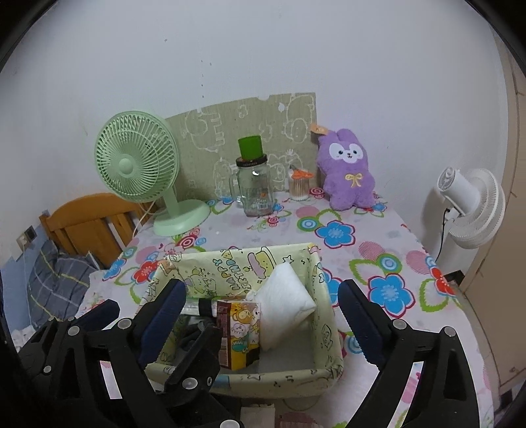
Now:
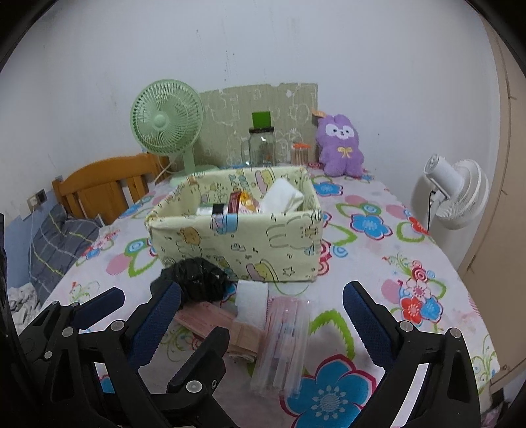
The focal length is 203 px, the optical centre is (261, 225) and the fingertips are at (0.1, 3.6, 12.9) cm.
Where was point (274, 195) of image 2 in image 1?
[275, 294]
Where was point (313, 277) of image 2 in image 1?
[325, 388]
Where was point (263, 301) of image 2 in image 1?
[271, 421]
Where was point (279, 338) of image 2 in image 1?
out of view
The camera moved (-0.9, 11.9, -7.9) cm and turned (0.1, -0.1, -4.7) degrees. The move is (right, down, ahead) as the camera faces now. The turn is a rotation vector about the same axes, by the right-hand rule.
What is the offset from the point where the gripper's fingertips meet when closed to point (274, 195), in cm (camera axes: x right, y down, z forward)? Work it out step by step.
Match in image 1: (275, 294)
Lens distortion: small
Corrected for the turn = (275, 294) rotated by (-0.1, 0.1, 4.7) degrees = (270, 295)
Disparity in y = 295 - 195 = 100 px
Pixels from centre = 295 - 225 = 70 px
Depth = (focal length × move down - pixels from centre × move ahead) / disparity = (203 × 11.9 - 70 × (-7.9)) / 100 = (2415.7 - (-553)) / 100 = 2968.7 / 100 = 29.7 cm
Right of the camera = (x - centre x) × depth / focal length = (274 - 261) × 29.7 / 203 = 1.9 cm
Down from the camera = (y - centre y) × depth / focal length = (195 - 225) × 29.7 / 203 = -4.4 cm
From the fingertips = (right, down, depth) - fingertips = (1.9, -4.4, 29.7) - (0.1, 3.6, 12.9) = (1.8, -8.0, 16.8) cm
If I closed now, would that point be between the fingertips? no
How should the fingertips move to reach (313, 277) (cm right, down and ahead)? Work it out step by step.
Match in image 1: (325, 388)
Lens distortion: too large to triangulate
Estimated depth ≈ 23.1 cm
Right of the camera ≈ 6.3 cm
Down from the camera ≈ 6.2 cm
From the fingertips = (right, down, depth) - fingertips = (6.3, 6.2, 23.1) - (0.1, 3.6, 12.9) = (6.2, 2.6, 10.2) cm
If I closed now, would that point be between the fingertips? no
